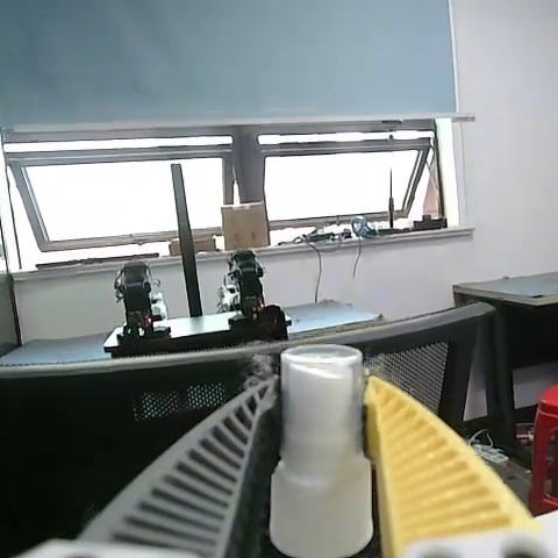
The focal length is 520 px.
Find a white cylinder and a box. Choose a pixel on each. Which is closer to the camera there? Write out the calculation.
White cylinder: at (321, 481), depth ≈ 11.7 cm
Box: at (244, 221), depth ≈ 184.9 cm
Compare the depths: 11.7 < 184.9
Closer: white cylinder
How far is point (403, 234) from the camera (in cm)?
203.1
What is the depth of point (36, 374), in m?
0.414
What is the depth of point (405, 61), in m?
2.032
